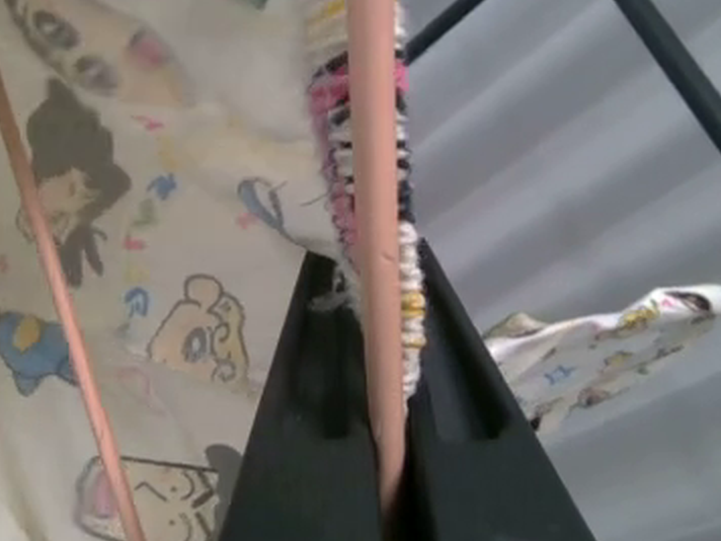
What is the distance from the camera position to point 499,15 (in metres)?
1.311

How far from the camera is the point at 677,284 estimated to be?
3.587ft

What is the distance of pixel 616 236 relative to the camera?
46.19 inches

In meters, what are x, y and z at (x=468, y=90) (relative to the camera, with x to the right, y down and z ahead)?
(0.223, -0.375, 1.357)

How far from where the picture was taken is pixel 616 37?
3.848 feet

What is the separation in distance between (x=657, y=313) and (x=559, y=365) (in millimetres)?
85

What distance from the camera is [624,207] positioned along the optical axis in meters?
1.165

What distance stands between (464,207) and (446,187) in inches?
2.44

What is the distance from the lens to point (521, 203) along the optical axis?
128.4 centimetres

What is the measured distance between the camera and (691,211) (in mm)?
1100

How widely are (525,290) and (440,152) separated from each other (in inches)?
13.45

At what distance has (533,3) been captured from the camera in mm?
1275

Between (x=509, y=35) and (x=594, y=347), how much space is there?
93.4 cm

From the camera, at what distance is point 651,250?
3.725 feet

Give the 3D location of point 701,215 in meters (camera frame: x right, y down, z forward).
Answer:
(0.550, -0.090, 1.091)

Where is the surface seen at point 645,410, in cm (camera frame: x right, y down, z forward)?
(46.7, 22.9, 111.7)
